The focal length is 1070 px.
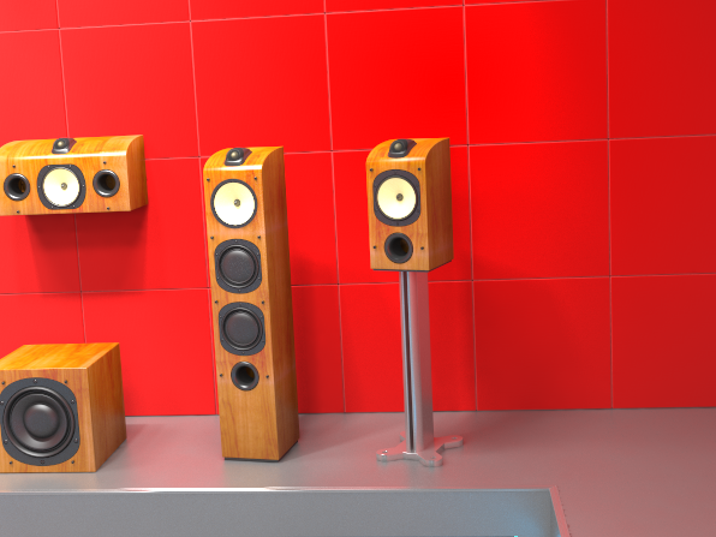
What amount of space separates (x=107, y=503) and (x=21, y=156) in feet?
4.23

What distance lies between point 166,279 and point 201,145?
0.53m

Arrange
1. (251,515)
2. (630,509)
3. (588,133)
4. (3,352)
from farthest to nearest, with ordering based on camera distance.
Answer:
(3,352), (588,133), (251,515), (630,509)

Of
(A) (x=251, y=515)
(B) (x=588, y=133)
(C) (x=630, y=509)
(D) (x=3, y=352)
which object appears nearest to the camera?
(C) (x=630, y=509)

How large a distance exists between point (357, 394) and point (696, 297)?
1298 mm

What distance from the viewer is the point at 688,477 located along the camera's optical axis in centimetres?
329

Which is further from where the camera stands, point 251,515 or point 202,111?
point 202,111

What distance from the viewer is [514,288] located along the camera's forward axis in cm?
395

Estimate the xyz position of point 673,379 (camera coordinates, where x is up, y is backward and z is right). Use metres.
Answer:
(-0.41, -3.95, 1.16)

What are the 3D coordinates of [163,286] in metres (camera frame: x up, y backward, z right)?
(-0.07, -4.06, -0.74)

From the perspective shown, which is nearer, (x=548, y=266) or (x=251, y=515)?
(x=251, y=515)

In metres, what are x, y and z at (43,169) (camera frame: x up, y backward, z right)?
(0.35, -3.79, -1.13)

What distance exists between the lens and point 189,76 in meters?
3.92

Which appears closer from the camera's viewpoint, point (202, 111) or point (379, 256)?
point (379, 256)

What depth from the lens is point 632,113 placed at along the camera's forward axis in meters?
3.80

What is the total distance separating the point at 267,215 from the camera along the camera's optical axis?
3456 millimetres

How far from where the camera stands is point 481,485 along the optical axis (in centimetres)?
328

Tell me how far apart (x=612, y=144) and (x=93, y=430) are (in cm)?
206

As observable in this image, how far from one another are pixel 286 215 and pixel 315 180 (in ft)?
1.14

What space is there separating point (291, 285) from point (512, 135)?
99cm

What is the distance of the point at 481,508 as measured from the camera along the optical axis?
3.27m

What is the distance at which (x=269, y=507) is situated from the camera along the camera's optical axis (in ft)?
10.9

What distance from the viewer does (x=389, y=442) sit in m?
3.72
